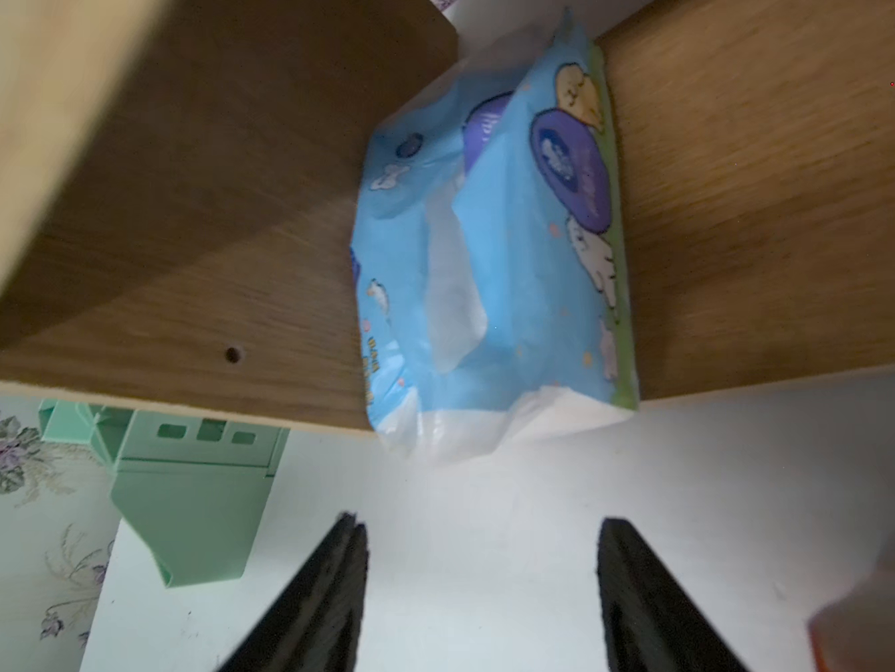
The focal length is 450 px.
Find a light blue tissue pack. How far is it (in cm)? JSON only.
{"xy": [495, 249], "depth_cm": 12.4}
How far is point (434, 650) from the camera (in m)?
0.182
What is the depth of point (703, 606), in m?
0.130
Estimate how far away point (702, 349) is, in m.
0.137
